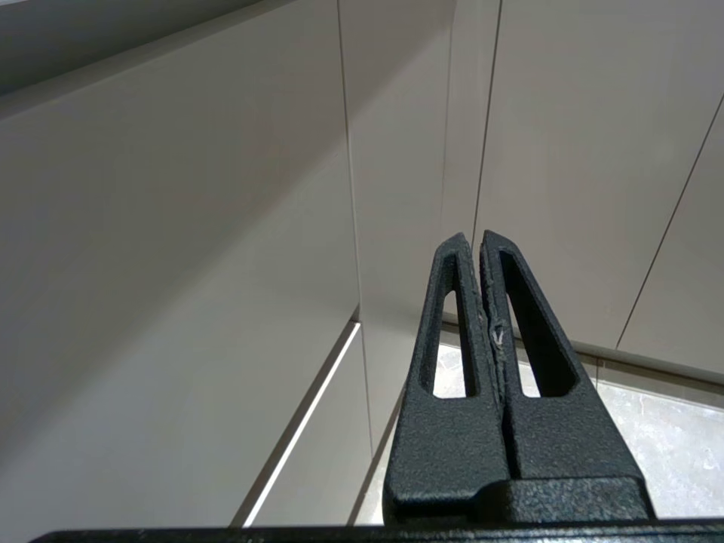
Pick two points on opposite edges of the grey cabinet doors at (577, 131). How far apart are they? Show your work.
Actual size: about 32.0 cm
Edge pixels: (492, 95), (687, 178)
Size in pixels = sqrt((687 - 492)^2 + (178 - 95)^2) = 212 px
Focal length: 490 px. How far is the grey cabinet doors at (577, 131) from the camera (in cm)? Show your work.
Distance from the camera = focal length * actual size / size in pixels = 490 * 32.0 / 212 = 74.0 cm
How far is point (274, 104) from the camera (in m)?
0.30
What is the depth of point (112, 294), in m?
0.21
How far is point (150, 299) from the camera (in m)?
0.24
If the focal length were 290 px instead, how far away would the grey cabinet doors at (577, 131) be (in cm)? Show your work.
Distance from the camera = focal length * actual size / size in pixels = 290 * 32.0 / 212 = 43.8 cm
